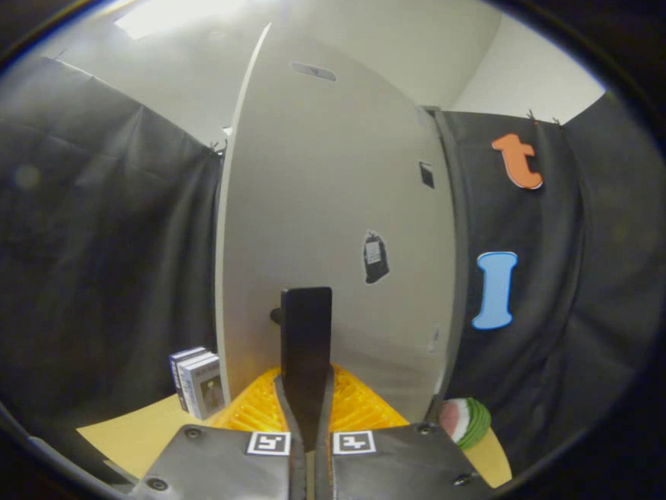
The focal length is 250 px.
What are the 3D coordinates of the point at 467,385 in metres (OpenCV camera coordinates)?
(0.529, 0.572, 0.718)

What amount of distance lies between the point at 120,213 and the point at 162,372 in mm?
702

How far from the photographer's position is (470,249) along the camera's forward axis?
2.479 ft

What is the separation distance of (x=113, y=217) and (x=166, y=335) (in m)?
0.545

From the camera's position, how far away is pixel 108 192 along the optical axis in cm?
55.9

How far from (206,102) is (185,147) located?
1342 mm

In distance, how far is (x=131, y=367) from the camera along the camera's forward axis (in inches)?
22.31

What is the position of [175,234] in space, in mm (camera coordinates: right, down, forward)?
(-633, -80, 871)

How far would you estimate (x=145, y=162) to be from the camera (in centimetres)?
70.4

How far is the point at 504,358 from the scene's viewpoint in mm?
677

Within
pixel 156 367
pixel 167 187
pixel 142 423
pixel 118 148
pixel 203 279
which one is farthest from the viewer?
pixel 203 279

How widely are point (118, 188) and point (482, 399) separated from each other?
5.339ft

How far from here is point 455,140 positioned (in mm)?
783

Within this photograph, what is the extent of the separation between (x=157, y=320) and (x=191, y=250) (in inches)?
14.49

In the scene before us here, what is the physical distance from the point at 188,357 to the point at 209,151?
3.553 ft

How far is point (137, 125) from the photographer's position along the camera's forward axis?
624 millimetres

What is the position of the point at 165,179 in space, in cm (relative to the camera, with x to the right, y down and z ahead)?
(-66.5, -34.1, 81.3)

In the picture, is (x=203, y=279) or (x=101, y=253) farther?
(x=203, y=279)

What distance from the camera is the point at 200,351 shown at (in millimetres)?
666

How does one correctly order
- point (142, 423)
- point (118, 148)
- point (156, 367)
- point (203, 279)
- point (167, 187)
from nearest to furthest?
point (142, 423) → point (118, 148) → point (156, 367) → point (167, 187) → point (203, 279)

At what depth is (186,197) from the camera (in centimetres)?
93.2

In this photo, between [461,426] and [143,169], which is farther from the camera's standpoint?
[143,169]

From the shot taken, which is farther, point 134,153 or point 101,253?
point 134,153
